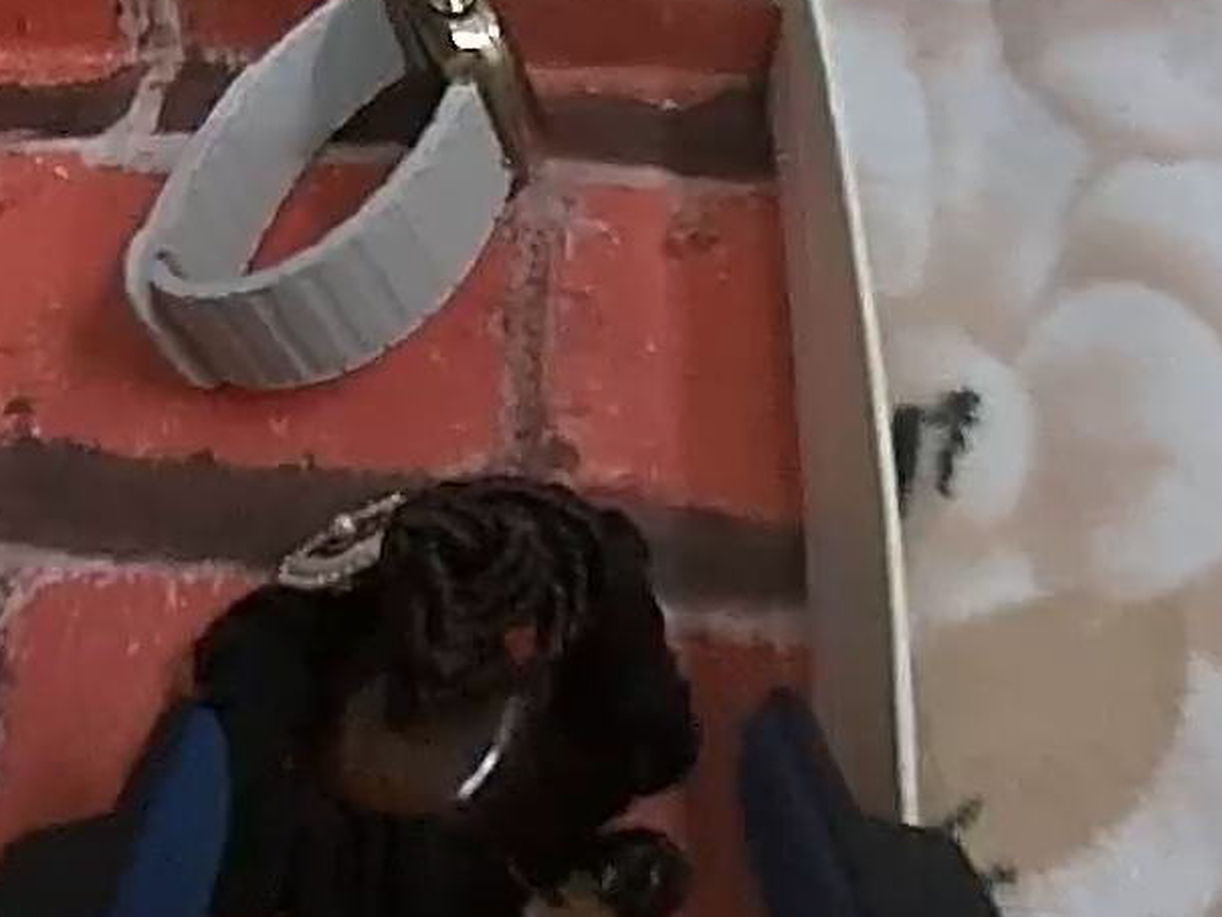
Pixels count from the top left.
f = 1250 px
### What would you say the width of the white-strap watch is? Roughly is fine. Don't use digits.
Sixty-six millimetres

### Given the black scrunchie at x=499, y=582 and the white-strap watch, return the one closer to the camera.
The black scrunchie

